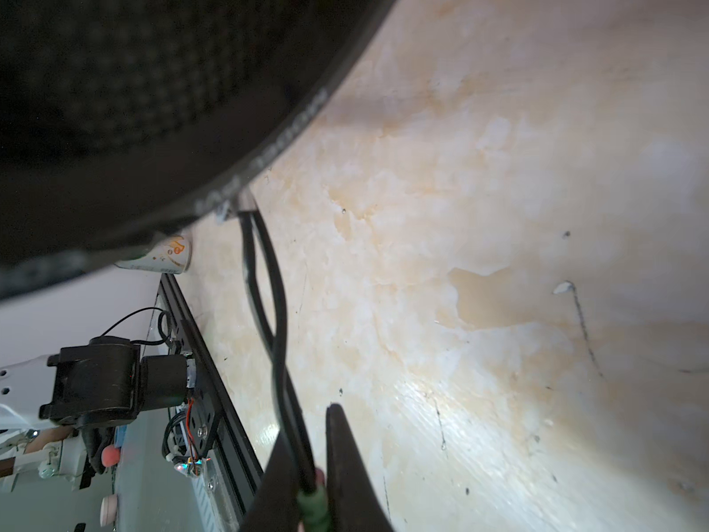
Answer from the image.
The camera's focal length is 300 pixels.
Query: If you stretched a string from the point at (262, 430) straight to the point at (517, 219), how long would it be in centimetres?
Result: 26.4 centimetres.
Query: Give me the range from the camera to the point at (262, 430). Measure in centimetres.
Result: 27.8 centimetres.
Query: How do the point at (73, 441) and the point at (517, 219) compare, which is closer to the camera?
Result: The point at (517, 219).
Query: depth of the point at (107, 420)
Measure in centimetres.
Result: 29.1 centimetres.
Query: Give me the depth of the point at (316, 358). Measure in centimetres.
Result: 23.8 centimetres.
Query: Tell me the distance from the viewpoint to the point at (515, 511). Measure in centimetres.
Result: 14.2 centimetres.
